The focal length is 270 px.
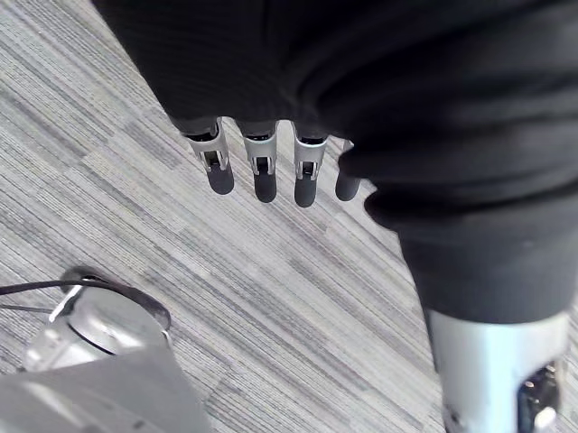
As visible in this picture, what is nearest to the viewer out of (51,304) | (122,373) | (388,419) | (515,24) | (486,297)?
(515,24)

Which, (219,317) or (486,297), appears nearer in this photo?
(486,297)

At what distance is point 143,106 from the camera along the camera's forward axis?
1.828ft

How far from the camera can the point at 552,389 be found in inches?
2.62

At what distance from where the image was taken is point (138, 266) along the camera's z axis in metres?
0.53

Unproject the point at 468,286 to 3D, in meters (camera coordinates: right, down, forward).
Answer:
(0.040, 0.014, 0.064)

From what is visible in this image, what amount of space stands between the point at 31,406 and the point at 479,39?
0.785ft

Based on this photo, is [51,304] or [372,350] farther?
[372,350]

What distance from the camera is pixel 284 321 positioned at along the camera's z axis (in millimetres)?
590

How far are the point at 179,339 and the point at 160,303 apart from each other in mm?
78

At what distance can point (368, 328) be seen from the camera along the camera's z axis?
0.64m

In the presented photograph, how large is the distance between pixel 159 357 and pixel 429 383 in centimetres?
65.1

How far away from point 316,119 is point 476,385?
3.29 inches

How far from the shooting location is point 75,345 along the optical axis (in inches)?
12.28

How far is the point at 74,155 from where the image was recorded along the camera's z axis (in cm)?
51.5

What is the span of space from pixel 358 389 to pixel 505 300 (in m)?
0.66

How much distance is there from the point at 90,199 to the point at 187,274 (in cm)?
22.4

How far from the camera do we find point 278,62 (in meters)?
0.07

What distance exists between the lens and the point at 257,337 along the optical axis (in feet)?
1.88

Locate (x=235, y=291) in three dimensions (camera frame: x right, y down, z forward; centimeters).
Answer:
(-12.6, 13.5, 57.1)

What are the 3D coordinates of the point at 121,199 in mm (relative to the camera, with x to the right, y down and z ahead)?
(-334, -52, 530)

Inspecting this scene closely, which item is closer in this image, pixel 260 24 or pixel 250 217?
pixel 260 24

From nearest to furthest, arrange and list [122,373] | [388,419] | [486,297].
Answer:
[486,297]
[122,373]
[388,419]
